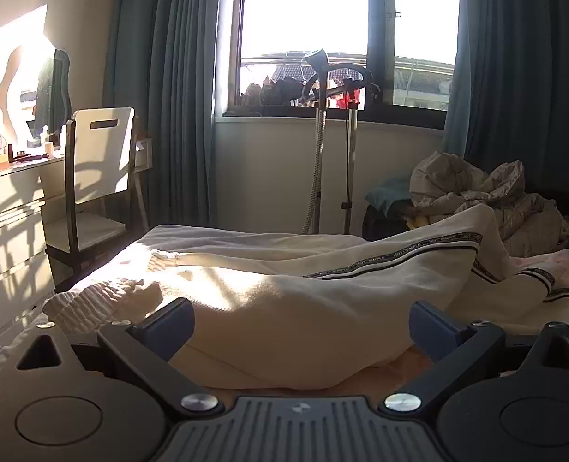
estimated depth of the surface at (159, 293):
33 centimeters
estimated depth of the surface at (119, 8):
155 centimeters
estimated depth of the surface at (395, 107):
165 centimeters
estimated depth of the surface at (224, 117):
176 centimeters
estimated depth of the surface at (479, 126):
142 centimeters
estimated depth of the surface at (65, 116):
139 centimeters
